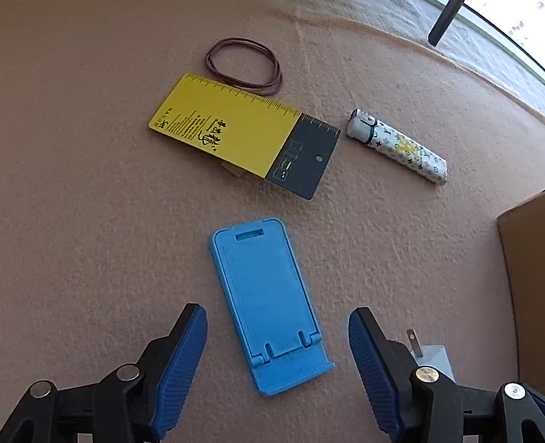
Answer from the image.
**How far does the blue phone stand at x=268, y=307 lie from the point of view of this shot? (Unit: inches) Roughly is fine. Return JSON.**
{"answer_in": 5}

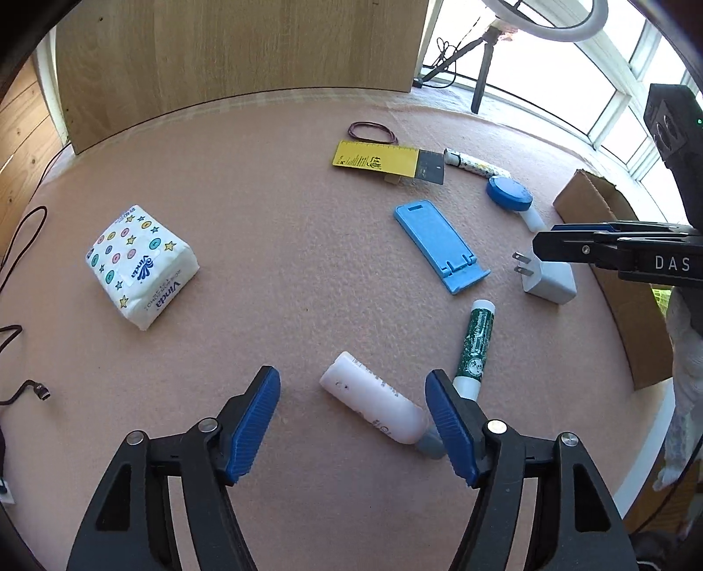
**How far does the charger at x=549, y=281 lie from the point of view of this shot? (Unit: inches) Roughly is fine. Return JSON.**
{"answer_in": 6}

